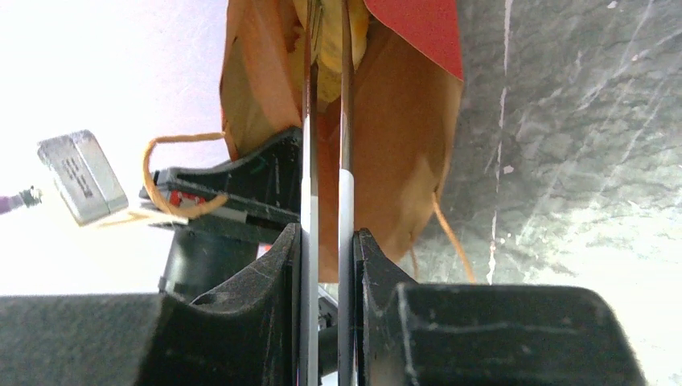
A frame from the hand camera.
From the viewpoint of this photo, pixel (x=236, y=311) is 5.7 cm away.
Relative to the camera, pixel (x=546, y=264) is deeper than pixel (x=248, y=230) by 3.8 cm.
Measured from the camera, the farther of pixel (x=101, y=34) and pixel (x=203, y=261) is pixel (x=101, y=34).
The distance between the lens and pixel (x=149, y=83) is 59.6 cm.
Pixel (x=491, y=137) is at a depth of 28.7 cm.
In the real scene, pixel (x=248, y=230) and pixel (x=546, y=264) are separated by 21.8 cm, point to point.
